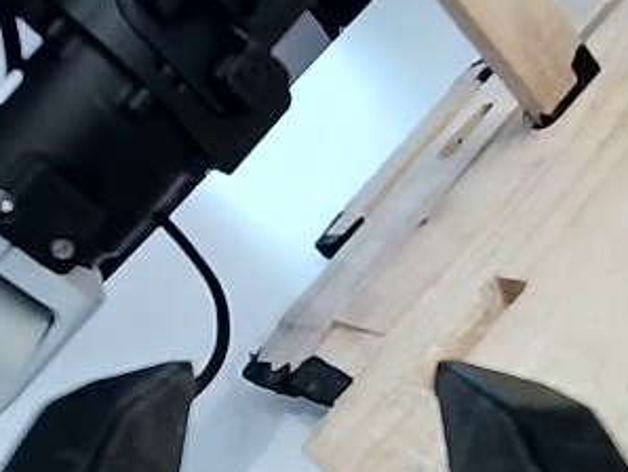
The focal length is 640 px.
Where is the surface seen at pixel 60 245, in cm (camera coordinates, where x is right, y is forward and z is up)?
(-6.8, 17.1, -0.3)

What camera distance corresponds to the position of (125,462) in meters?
0.068

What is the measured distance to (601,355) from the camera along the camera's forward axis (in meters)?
0.125

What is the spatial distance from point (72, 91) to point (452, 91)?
229 millimetres

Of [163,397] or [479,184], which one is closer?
[163,397]

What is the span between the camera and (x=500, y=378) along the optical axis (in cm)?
9.1

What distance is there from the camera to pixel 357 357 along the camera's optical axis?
0.199 m

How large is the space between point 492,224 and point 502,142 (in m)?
0.052

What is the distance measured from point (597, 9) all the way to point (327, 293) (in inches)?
5.85

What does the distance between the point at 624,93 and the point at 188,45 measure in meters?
0.126

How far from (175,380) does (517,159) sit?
0.160 meters

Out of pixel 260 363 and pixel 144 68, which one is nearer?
pixel 144 68

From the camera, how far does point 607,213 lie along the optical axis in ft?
0.527

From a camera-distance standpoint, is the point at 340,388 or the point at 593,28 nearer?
the point at 340,388

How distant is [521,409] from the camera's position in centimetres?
7.4

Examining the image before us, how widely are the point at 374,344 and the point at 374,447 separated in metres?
0.049

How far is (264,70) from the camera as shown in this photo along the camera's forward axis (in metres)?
0.183

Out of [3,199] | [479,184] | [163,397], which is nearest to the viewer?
[163,397]

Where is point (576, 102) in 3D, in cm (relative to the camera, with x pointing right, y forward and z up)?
(8.3, 21.8, 4.1)

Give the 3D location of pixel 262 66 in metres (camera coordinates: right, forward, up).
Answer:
(-0.014, 0.182, 0.044)

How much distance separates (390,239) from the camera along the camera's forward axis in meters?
0.246

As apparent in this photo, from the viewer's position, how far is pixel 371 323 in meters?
0.205

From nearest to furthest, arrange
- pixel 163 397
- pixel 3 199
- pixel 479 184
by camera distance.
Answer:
pixel 163 397, pixel 3 199, pixel 479 184
